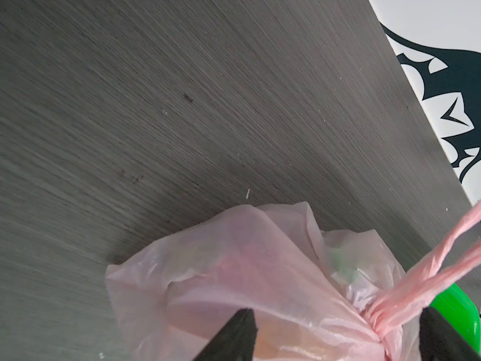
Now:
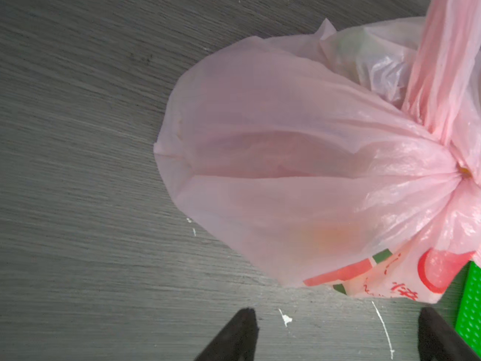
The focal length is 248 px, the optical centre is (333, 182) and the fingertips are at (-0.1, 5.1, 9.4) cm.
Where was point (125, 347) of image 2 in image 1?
out of view
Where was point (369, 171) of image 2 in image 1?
[340, 360]
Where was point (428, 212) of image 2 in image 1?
out of view
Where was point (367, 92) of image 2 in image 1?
[350, 306]
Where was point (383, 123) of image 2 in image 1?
[357, 330]
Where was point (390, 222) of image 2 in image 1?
out of view
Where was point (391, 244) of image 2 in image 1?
out of view
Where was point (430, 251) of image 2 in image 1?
out of view
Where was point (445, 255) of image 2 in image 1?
out of view
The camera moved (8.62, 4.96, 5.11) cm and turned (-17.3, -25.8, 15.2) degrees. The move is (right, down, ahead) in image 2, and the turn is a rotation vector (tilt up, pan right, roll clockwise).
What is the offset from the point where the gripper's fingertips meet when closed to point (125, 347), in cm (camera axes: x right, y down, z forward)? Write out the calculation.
Same point in image 1: out of view, so can't triangulate
Depth by eye ≈ 21.1 cm
Right of the camera ≈ -17.9 cm
Down from the camera ≈ 13.2 cm
From the fingertips = (right, down, depth) - fingertips = (-17.9, 13.2, 21.1) - (-0.1, 5.1, 9.4) = (-17.8, 8.1, 11.7) cm
Between the fingers? no
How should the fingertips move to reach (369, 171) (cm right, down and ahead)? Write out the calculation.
Same point in image 1: (340, 360)
Lens distortion: small
With the camera's turn undone = (340, 360) rotated by (17.3, 25.8, -15.2) degrees = (490, 259)
Parallax in x = 490 - 369 = 121 px
Pixels from centre = 490 - 333 = 157 px
Depth = (focal length · move right - pixels from centre · move ahead) / parallax = (248 · 8.62 - 157 · 5.11) / 121 = (2137.76 - 802.27) / 121 = 1335.49 / 121 = 11.0 cm
Right of the camera = (x - centre x) · depth / focal length = (369 - 333) · 11.0 / 248 = 1.6 cm
Down from the camera = (y - centre y) · depth / focal length = (171 - 182) · 11.0 / 248 = -0.5 cm
From the fingertips = (right, down, depth) - fingertips = (1.6, -0.5, 11.0) - (-0.1, 5.1, 9.4) = (1.7, -5.6, 1.6) cm
Between the fingers? no
